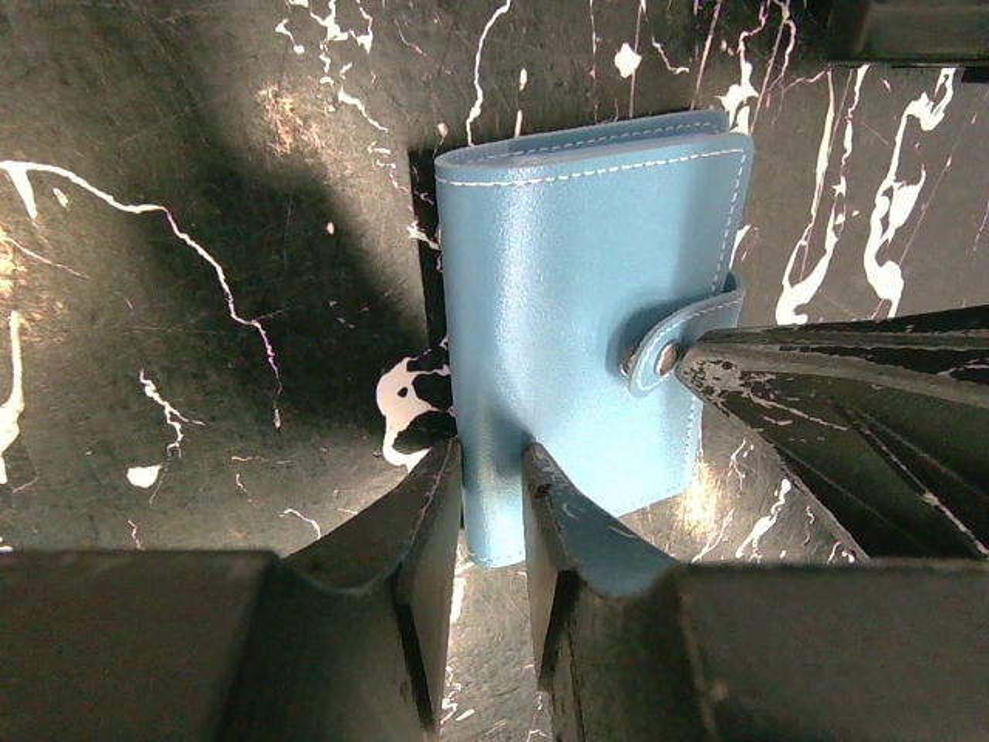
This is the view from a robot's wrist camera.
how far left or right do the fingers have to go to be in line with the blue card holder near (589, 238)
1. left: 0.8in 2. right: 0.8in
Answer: 2
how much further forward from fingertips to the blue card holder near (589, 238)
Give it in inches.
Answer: 0.8in
